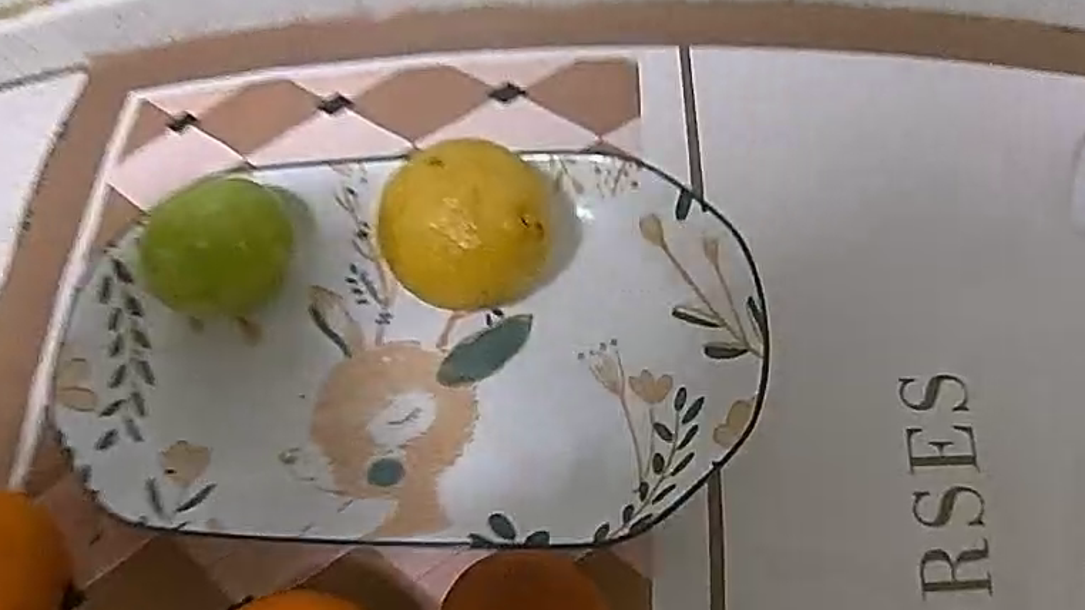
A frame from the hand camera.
[request] Looking at this photo, which side of the yellow lemon near column 466, row 223 holds the green apple near column 217, row 244, right or left? Return JSON.
[reply] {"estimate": "left"}
[request] Should the camera pan left to bring the green apple near column 217, row 244 to the centre of the shot? Return JSON.
[reply] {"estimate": "yes"}
